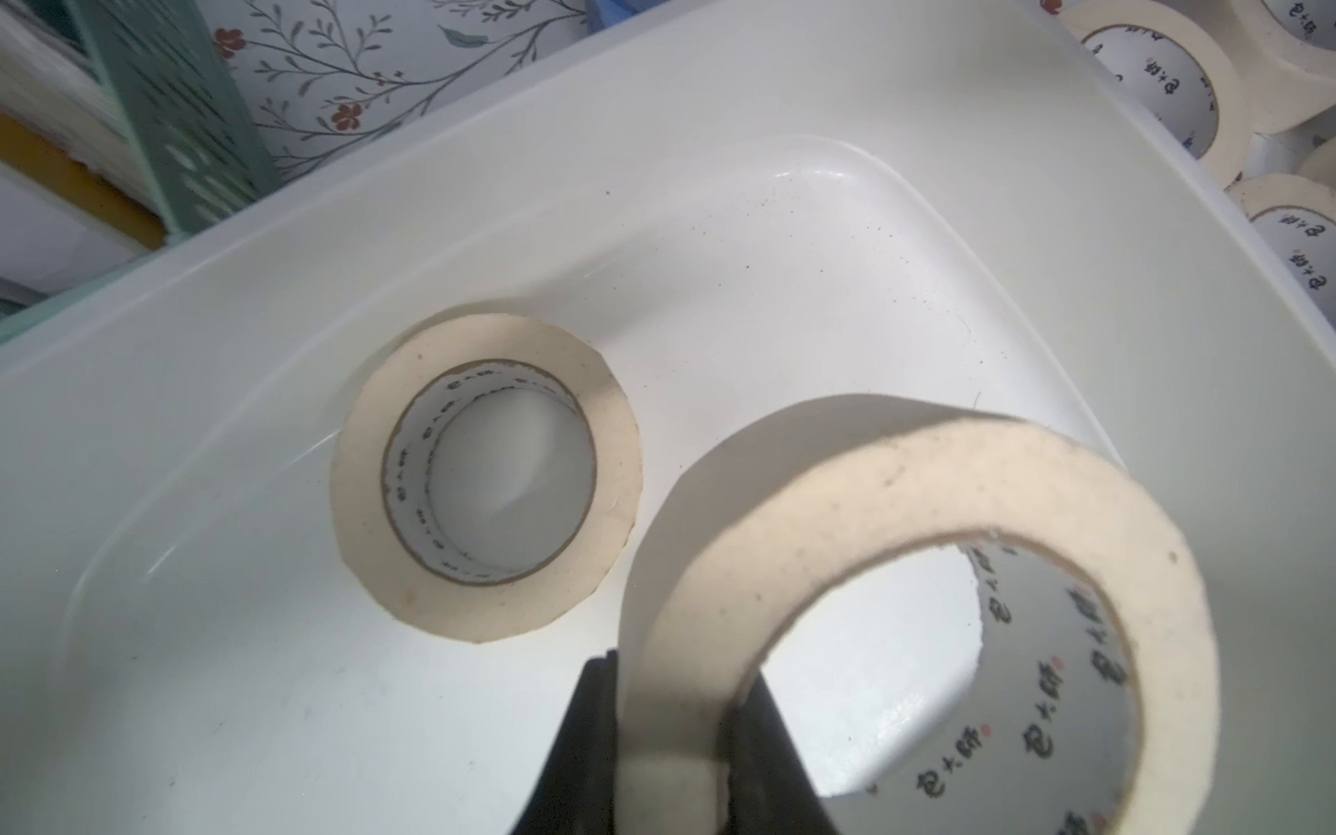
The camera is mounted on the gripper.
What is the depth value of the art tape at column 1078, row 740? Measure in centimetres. 9.8 cm
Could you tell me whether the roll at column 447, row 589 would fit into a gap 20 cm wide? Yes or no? yes
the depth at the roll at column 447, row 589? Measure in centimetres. 17.1 cm
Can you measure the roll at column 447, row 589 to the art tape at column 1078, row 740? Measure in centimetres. 18.2 cm
